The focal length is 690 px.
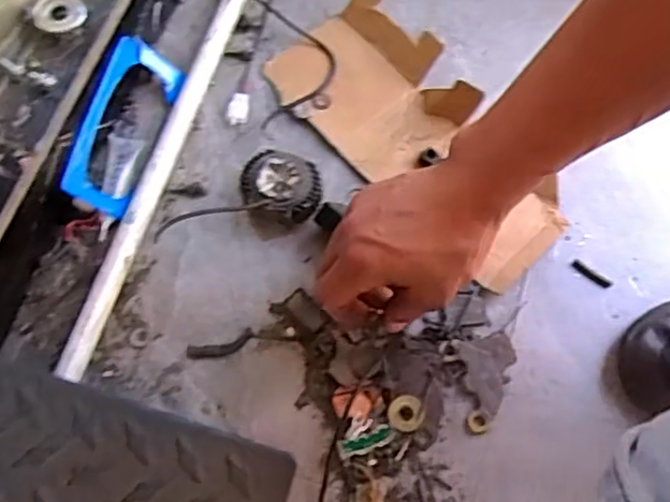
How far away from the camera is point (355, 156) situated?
616 millimetres

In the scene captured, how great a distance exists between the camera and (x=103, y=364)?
553mm

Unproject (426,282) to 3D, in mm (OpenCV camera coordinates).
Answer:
(61, 21, 459)

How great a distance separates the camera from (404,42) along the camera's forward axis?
640 mm

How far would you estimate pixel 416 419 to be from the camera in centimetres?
53.0

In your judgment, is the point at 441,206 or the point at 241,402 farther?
the point at 241,402

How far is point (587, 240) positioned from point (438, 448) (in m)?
0.221

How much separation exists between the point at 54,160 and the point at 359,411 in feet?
1.024

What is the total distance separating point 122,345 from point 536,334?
333mm

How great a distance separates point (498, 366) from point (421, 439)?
0.084 m

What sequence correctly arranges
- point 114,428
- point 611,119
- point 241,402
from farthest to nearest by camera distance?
point 241,402 > point 114,428 > point 611,119

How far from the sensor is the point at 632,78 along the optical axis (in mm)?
358

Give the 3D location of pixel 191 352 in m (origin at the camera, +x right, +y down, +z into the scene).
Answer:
(-0.114, 0.081, 0.553)

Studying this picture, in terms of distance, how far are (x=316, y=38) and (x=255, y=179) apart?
0.584 feet

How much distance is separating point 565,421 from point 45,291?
1.405 feet

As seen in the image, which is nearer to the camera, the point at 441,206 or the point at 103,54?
the point at 441,206

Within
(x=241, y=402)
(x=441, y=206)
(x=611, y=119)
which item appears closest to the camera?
(x=611, y=119)

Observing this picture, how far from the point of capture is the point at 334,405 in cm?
53.3

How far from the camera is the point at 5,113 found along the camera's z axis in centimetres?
54.4

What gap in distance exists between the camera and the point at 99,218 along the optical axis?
0.576m

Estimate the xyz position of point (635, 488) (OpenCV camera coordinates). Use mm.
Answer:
(102, 81, 232)

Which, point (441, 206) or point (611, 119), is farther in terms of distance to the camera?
point (441, 206)

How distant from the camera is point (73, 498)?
18.44 inches
